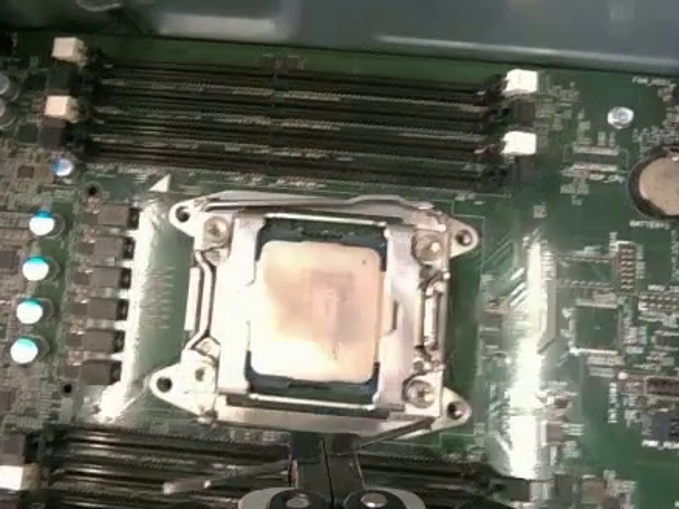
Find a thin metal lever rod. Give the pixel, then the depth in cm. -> column 234, row 475, 18.9 centimetres
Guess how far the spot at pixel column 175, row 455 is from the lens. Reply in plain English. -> 19.5 centimetres from the camera.
